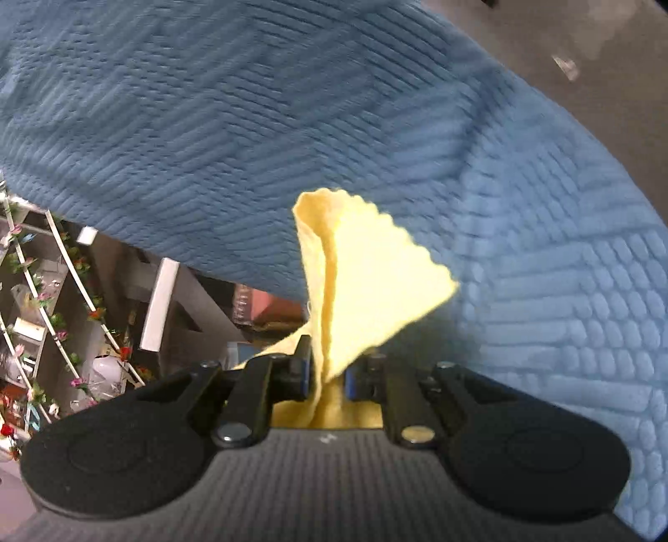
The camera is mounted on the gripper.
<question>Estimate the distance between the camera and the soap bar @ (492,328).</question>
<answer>no soap bar in view</answer>
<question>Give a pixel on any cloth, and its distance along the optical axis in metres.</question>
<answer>(360,292), 0.107m</answer>
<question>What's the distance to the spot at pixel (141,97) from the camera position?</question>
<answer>roughly 0.192m</answer>
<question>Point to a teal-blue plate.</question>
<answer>teal-blue plate not visible</answer>
